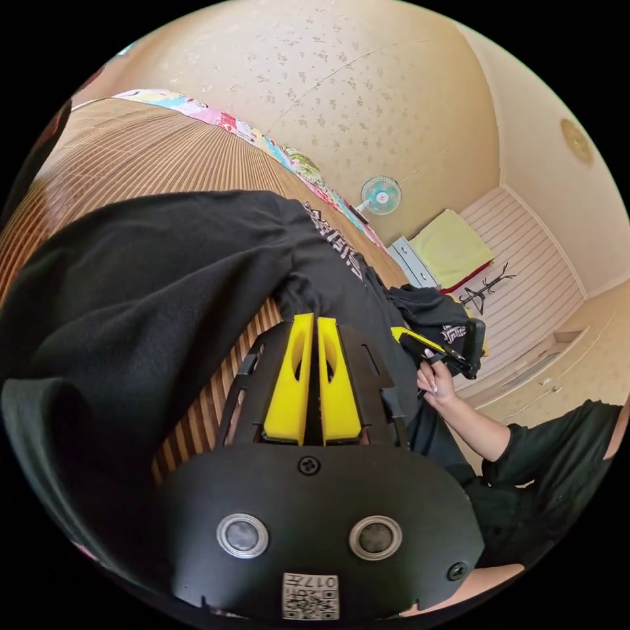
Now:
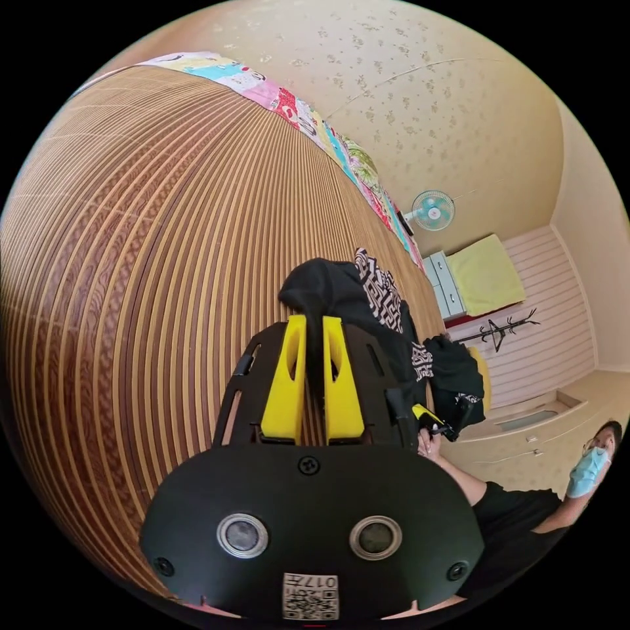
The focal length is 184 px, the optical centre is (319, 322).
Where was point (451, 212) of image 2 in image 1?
[398, 193]
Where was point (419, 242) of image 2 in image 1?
[376, 230]
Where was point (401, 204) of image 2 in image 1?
[351, 199]
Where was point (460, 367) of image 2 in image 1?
[435, 301]
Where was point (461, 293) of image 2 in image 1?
[430, 270]
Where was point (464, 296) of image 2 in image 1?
[435, 271]
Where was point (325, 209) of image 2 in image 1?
[253, 170]
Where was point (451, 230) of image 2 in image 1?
[405, 214]
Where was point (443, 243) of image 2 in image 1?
[402, 228]
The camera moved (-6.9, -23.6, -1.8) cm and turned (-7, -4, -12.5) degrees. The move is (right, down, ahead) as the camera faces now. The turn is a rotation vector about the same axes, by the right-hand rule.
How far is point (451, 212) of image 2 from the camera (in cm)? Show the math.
Match in image 1: (398, 193)
Lens distortion: too large to triangulate
Depth by eye ≈ 128.4 cm
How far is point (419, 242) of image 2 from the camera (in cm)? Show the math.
Match in image 1: (376, 230)
Lens distortion: too large to triangulate
Depth by eye ≈ 225.0 cm
